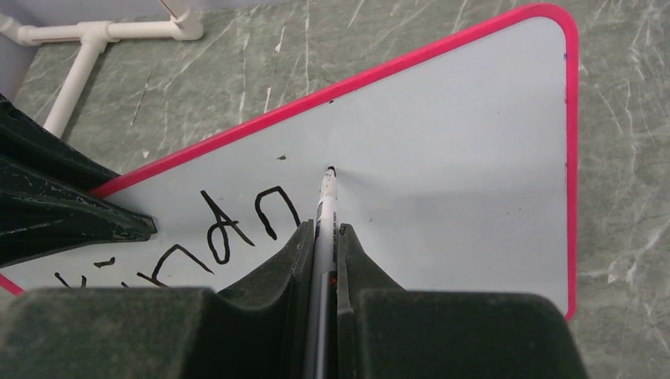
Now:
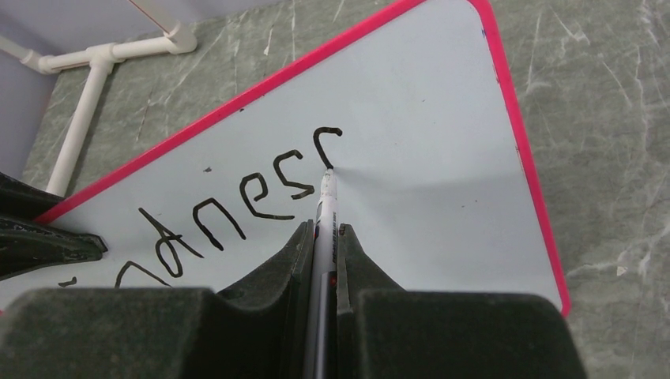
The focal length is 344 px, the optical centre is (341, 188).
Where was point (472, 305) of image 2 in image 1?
on the gripper
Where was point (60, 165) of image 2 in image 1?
hidden
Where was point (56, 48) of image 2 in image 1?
[39, 19]
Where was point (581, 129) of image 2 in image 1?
[579, 149]
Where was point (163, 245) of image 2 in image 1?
[217, 230]
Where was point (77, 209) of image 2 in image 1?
[136, 187]
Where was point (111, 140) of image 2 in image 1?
[101, 122]
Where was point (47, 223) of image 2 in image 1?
[103, 198]
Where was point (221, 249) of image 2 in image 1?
[272, 237]
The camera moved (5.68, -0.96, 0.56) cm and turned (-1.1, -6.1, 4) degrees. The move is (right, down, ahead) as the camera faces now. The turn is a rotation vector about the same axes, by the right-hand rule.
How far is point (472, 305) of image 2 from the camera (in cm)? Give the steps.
Match in image 1: it moves with the camera, so can't triangulate
Depth ~ 3.4 cm
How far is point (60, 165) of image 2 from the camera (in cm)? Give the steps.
Match in image 1: hidden, so can't triangulate
Depth ~ 56.2 cm
